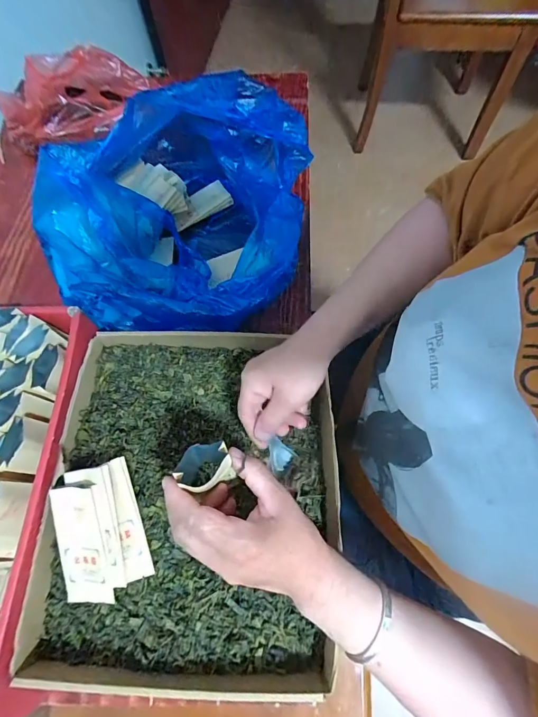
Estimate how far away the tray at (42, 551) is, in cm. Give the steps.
Edge pixels: (175, 332), (175, 699)
Actual span ≈ 38.3 cm
Apparent span = 699 − 332 = 367 px
Focal length ≈ 360 px
Depth = focal length × actual span / apparent span = 360 × 38.3 / 367 = 37.6 cm
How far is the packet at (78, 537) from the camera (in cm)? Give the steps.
Edge pixels: (72, 486), (94, 603)
Actual span ≈ 11.2 cm
Apparent span = √((94 − 72)² + (603 − 486)²) = 119 px
Depth = focal length × actual span / apparent span = 360 × 11.2 / 119 = 33.9 cm
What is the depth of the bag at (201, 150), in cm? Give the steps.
Edge pixels: (31, 204), (303, 204)
Actual span ≈ 37.5 cm
Apparent span = 303 − 31 = 272 px
Depth = focal length × actual span / apparent span = 360 × 37.5 / 272 = 49.6 cm
